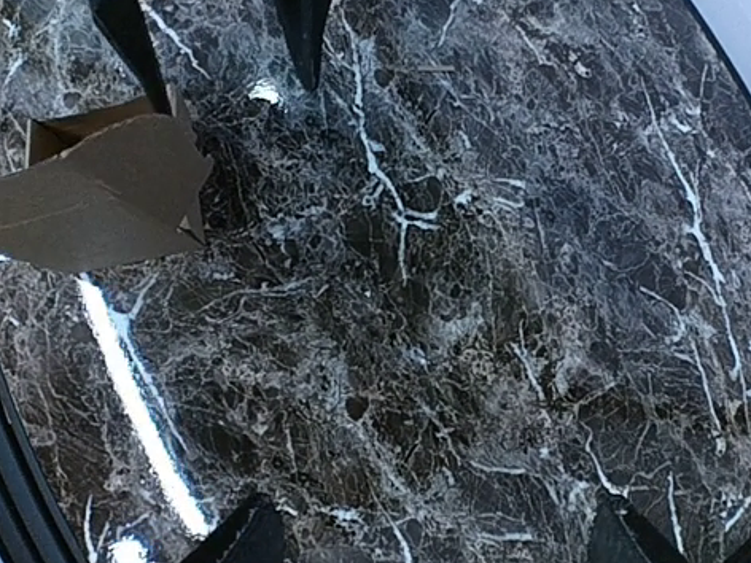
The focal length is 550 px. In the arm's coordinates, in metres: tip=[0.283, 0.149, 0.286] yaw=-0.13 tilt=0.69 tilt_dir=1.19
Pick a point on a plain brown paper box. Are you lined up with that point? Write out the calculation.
Plain brown paper box: pixel (104, 198)
Going straight down, the gripper lands at: (362, 410)
Offset right in the image: about -0.125 m
Offset up in the image: about 0.097 m
Image right, in the arm's axes = (cos(yaw), sin(yaw)) = (cos(-0.13), sin(-0.13)) = (0.992, -0.130)
Image up, in the arm's axes = (-sin(yaw), cos(yaw)) = (0.130, 0.992)
Move = offset right * image right + offset up * image up = -0.125 * (0.992, -0.130) + 0.097 * (0.130, 0.992) = (-0.111, 0.112) m
Goal = tip + move = (0.283, 0.149) + (-0.111, 0.112) = (0.172, 0.261) m
Distance to move = sqrt((-0.111)^2 + 0.112^2) = 0.158 m
Lined up (within 0.02 m)? 0.158 >= 0.02, so no
